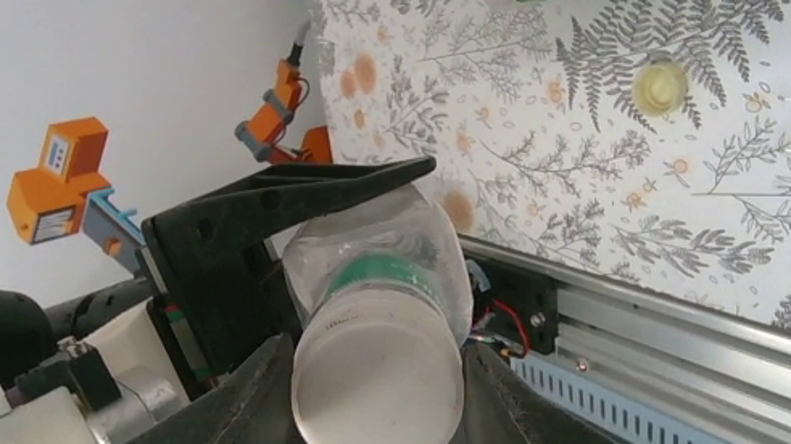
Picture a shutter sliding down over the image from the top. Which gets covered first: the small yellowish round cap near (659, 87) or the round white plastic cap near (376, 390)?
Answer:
The small yellowish round cap.
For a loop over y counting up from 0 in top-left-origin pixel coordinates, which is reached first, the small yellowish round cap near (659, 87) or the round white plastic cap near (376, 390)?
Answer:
The small yellowish round cap.
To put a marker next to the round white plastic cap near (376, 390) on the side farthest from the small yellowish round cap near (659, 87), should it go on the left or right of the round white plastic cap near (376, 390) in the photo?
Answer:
Left.
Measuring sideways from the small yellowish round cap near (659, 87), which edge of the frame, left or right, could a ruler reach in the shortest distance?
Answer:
Right.
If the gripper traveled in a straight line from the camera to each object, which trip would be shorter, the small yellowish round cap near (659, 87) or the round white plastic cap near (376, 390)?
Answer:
The round white plastic cap.
